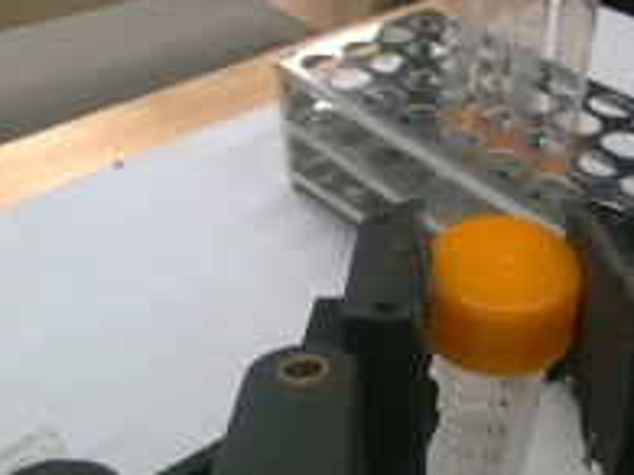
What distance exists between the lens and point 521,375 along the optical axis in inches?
3.34

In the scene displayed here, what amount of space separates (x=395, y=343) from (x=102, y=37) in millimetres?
2361

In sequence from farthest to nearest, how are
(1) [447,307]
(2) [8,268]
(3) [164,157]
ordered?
(3) [164,157], (2) [8,268], (1) [447,307]

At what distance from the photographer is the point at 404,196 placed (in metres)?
0.30

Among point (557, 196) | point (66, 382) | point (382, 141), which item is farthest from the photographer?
point (382, 141)

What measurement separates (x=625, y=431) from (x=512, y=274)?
0.075 ft

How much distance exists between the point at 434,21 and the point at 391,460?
0.33m

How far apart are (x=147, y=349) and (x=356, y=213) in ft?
0.36

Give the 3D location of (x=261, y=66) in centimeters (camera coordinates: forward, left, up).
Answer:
(54.6, 3.9, 12.8)

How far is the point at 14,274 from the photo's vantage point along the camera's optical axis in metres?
0.35

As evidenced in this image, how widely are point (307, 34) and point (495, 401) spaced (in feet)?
7.13

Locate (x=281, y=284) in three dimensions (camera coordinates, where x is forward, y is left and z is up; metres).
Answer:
(0.329, 0.015, -0.022)

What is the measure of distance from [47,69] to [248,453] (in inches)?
87.63

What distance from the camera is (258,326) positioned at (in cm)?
30.9

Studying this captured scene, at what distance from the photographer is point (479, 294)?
0.08 m

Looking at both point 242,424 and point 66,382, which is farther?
point 66,382

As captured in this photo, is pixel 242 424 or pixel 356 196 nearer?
pixel 242 424

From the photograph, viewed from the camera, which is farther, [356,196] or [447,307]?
[356,196]

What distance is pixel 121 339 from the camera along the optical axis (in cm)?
31.0

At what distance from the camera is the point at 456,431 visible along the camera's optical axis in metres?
0.09

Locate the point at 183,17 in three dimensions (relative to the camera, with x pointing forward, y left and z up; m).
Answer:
(2.353, 0.413, 0.701)

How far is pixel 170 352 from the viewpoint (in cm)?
30.2

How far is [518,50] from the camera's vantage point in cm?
31.2
